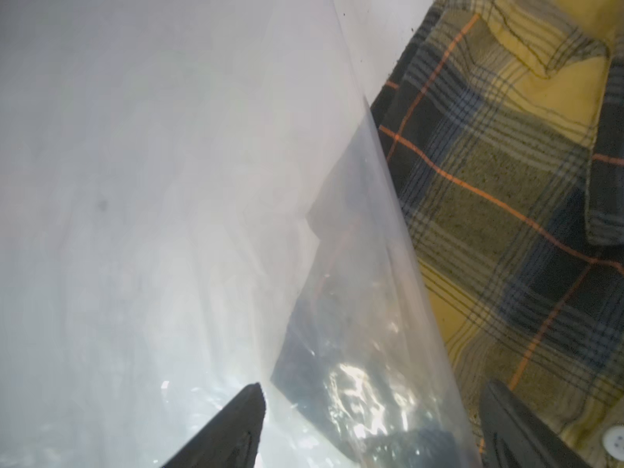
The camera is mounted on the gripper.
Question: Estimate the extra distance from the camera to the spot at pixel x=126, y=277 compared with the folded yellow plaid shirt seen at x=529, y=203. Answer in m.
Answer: 0.103 m.

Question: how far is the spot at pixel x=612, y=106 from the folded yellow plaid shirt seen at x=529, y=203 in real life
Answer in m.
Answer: 0.054 m.

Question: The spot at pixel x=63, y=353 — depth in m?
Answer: 0.249 m.

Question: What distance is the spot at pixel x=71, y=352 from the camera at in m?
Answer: 0.246 m.

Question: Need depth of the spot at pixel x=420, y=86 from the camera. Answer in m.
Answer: 0.145 m.

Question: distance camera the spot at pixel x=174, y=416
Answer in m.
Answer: 0.202 m.

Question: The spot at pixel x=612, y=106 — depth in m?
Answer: 0.109 m.

